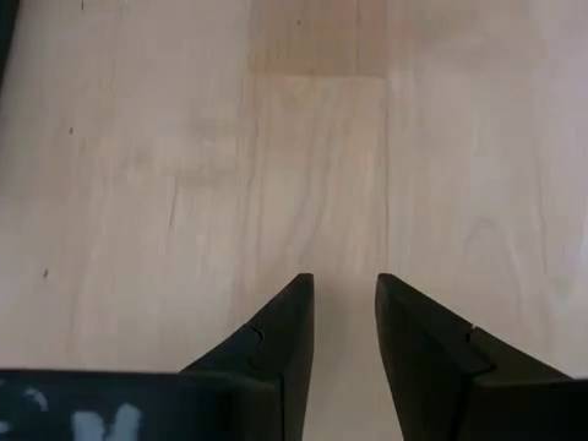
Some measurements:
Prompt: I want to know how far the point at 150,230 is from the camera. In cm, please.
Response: 12.4 cm

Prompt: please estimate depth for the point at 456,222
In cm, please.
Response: 12.3 cm

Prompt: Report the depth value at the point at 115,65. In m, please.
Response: 0.138 m

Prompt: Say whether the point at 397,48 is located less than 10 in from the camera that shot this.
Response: Yes

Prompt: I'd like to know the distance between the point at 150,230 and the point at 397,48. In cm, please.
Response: 10.3 cm

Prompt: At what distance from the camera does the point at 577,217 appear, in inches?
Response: 4.8 in

